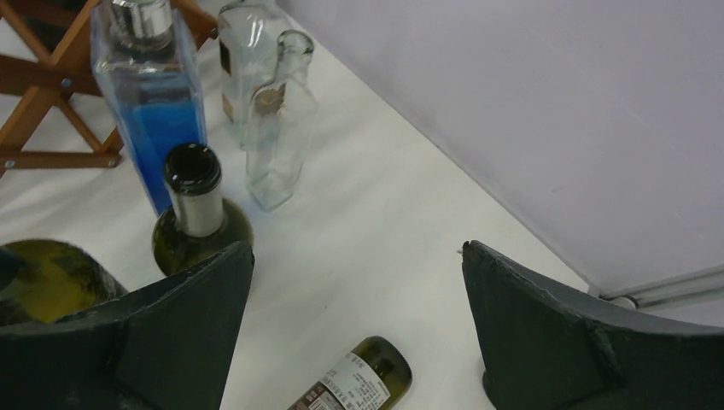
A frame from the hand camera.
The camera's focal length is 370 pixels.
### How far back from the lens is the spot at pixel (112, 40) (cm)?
Approximately 22.0cm.

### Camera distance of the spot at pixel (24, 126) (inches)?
Depth: 13.6in.

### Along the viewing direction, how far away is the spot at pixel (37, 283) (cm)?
Close to 20.9cm.

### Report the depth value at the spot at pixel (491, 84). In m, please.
Around 0.537m.

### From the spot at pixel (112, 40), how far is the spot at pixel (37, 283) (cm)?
approx 14.8cm

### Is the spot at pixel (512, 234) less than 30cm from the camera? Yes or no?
No

